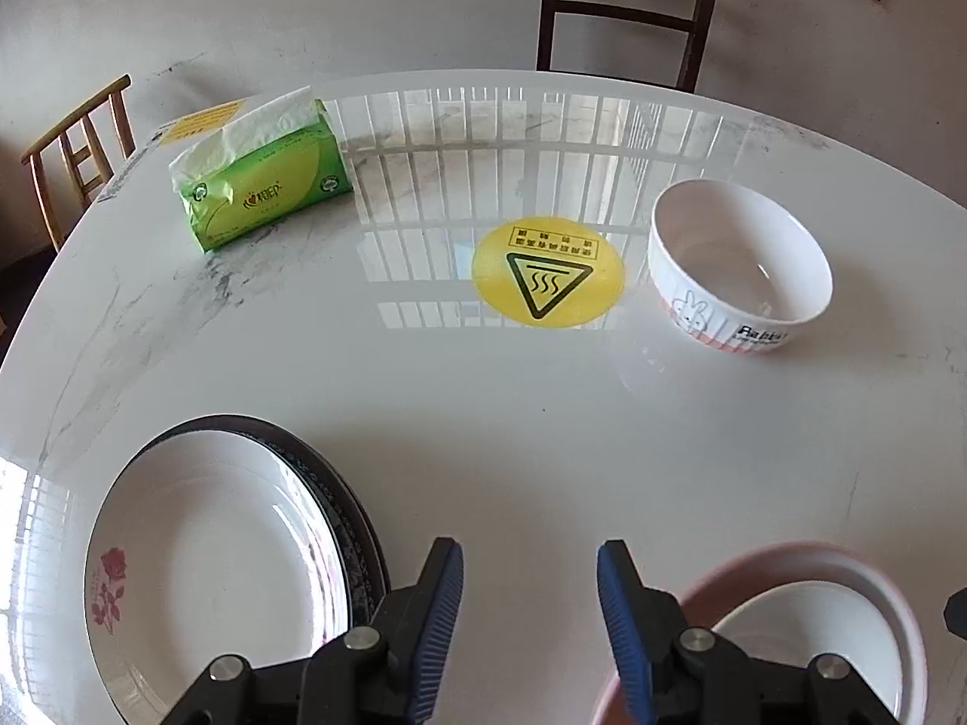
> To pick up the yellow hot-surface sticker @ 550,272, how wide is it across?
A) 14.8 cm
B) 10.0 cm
B
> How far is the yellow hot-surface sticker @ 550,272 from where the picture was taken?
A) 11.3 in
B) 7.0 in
A
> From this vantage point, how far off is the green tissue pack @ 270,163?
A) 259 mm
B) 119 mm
A
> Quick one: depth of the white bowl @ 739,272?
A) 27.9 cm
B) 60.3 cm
A
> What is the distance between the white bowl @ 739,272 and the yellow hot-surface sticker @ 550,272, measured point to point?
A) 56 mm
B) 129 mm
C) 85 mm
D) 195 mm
B
